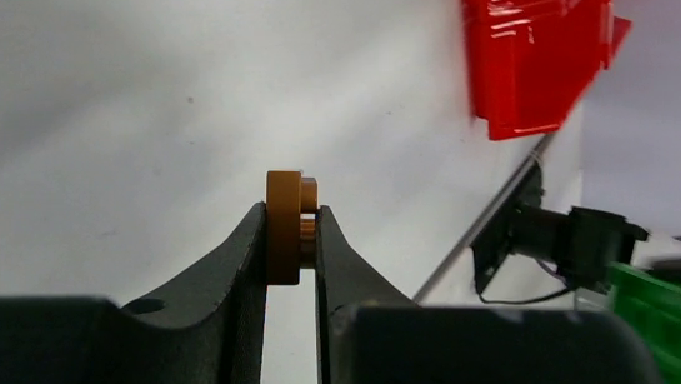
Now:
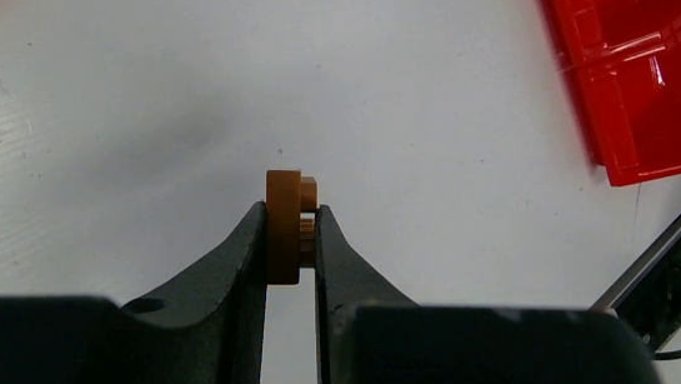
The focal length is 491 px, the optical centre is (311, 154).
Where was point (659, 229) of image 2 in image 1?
[508, 174]
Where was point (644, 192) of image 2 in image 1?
[504, 141]
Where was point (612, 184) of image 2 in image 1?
[490, 138]
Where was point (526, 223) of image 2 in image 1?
[416, 174]
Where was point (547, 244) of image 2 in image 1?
[430, 193]
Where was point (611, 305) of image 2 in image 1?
[468, 244]
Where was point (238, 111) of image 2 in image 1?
[138, 49]
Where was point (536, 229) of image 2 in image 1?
[423, 179]
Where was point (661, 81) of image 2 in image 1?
[531, 38]
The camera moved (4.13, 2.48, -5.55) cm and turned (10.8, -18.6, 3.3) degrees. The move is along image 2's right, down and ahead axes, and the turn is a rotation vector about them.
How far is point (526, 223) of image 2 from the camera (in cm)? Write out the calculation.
Match in image 1: (416, 174)
Lens distortion: small
Without the rotation = (416, 174) rotated by (-10.8, 18.6, -3.3) degrees = (613, 267)
Shift in x = 613 − 526 = 87 px
Pixels from centre = 613 − 311 = 302 px
Depth = (focal length × move right − pixels from centre × move ahead) ÷ shift = (491 × 4.13 − 302 × (-5.55)) ÷ 87 = (2027.83 − (-1676.1)) ÷ 87 = 3703.93 ÷ 87 = 42.6 cm
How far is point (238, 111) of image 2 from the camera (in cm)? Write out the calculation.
Match in image 1: (138, 49)
Lens distortion: small
Without the rotation = (138, 49) rotated by (-10.8, 18.6, -3.3) degrees = (303, 152)
Shift in x = 303 − 238 = 65 px
Pixels from centre = 303 − 311 = -8 px
Depth = (focal length × move right − pixels from centre × move ahead) ÷ shift = (491 × 4.13 − (-8) × (-5.55)) ÷ 65 = (2027.83 − 44.4) ÷ 65 = 1983.43 ÷ 65 = 30.5 cm
